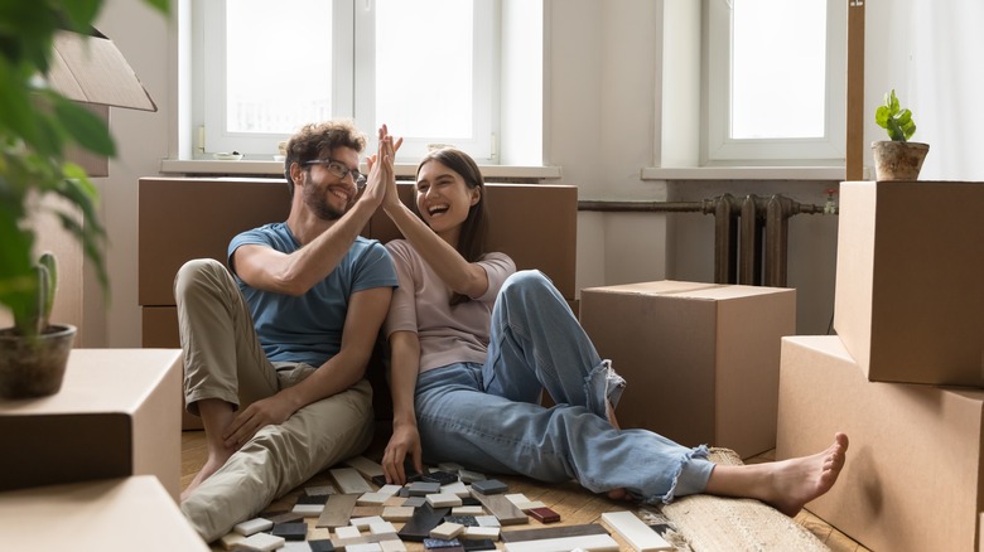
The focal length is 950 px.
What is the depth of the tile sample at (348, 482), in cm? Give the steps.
Edges: (329, 471), (372, 490)
Actual span: about 10.1 cm
Span in the image = sqrt((372 - 329)^2 + (490 - 471)^2) = 47 px
Distance = focal length * actual span / span in the image = 950 * 10.1 / 47 = 204.1 cm
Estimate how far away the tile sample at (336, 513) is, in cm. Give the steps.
Edges: (316, 527), (357, 496)
Actual span: about 9.8 cm
Span in the image = sqrt((357 - 316)^2 + (527 - 496)^2) = 51 px
Distance = focal length * actual span / span in the image = 950 * 9.8 / 51 = 182.5 cm
